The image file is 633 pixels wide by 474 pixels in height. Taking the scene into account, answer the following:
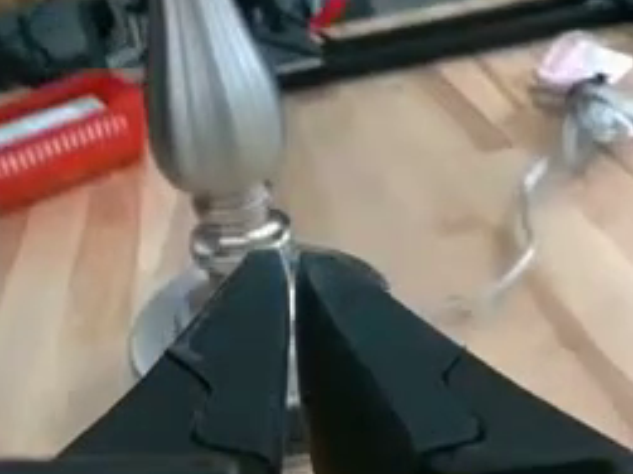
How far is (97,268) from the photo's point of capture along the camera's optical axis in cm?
51.3

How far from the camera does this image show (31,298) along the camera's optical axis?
1.619ft

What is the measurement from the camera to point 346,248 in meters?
0.496

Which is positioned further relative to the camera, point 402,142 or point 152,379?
point 402,142

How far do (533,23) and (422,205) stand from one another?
32.3 centimetres

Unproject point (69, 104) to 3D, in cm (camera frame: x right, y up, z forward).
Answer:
(-21.1, 11.2, 67.7)

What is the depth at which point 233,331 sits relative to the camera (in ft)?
0.268

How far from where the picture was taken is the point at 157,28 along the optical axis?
12.25 inches

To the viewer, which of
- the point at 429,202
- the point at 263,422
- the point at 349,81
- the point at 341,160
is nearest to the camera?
the point at 263,422

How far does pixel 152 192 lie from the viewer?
59.9cm

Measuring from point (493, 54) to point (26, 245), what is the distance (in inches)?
17.40

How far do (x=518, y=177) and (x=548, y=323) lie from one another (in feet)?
0.506

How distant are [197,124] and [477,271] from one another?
0.202 meters

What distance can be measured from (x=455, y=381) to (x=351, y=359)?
12 millimetres

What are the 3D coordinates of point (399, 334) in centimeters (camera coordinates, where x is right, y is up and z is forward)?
(0.8, -0.9, 8.4)

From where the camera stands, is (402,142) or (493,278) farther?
(402,142)

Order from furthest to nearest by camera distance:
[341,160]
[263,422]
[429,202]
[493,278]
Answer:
[341,160], [429,202], [493,278], [263,422]

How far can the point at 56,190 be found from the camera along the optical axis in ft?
2.034

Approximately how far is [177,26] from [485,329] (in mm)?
210

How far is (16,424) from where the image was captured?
393 millimetres

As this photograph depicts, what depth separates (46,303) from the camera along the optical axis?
485 mm

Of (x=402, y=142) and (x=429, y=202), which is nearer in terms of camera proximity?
(x=429, y=202)

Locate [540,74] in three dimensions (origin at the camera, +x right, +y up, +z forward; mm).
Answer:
(159, 118, 603)
